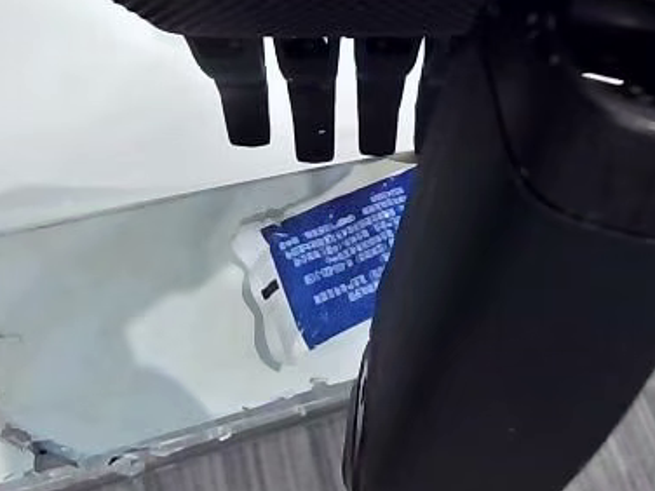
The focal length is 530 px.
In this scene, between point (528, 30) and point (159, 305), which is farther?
point (159, 305)

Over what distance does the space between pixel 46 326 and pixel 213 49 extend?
15.1 cm

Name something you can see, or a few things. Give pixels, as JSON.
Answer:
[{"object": "tube", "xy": [344, 272]}]

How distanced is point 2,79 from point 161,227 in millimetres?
111

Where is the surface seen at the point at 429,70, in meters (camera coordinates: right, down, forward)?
(0.019, -0.033, 0.096)

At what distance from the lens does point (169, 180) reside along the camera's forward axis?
23.7 cm

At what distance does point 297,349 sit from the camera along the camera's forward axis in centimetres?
20.6

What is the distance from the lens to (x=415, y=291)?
68mm

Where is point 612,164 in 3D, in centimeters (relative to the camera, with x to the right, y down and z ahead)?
(2.6, -0.7, 4.5)

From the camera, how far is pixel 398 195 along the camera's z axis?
8.81 inches

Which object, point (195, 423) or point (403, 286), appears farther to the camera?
point (195, 423)

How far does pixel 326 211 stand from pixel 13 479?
0.139 metres

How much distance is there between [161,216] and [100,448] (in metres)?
0.086

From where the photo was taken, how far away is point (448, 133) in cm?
5.9

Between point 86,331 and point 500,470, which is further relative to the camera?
point 86,331

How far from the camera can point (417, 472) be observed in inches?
3.17

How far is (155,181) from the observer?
23.6 centimetres

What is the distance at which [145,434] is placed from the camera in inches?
7.81
